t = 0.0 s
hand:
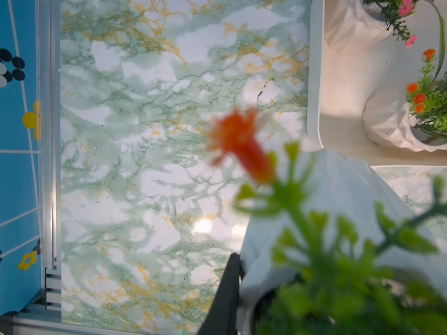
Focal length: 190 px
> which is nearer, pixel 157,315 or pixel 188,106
Pixel 188,106
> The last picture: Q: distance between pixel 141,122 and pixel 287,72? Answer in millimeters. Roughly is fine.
Roughly 246mm
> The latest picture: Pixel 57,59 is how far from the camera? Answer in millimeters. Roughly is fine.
Roughly 318mm
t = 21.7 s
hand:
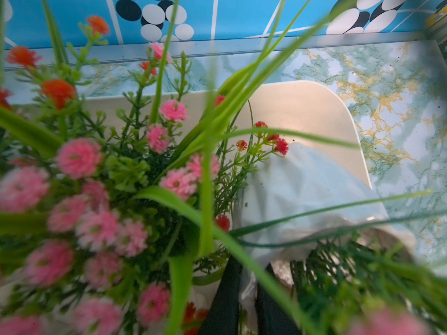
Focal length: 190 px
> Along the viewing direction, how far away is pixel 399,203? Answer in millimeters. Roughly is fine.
Roughly 261mm
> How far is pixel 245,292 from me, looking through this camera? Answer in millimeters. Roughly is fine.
Roughly 73mm
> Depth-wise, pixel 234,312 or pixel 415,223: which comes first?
Pixel 234,312
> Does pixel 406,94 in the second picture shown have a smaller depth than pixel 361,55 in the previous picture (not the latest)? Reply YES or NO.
NO
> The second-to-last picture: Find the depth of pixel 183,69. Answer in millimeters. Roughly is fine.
Roughly 295mm
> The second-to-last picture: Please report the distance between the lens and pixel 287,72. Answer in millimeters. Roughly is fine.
Roughly 276mm
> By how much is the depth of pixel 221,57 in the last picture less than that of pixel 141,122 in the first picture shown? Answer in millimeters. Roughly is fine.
67mm
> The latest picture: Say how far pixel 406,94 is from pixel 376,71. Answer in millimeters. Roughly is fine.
Roughly 73mm
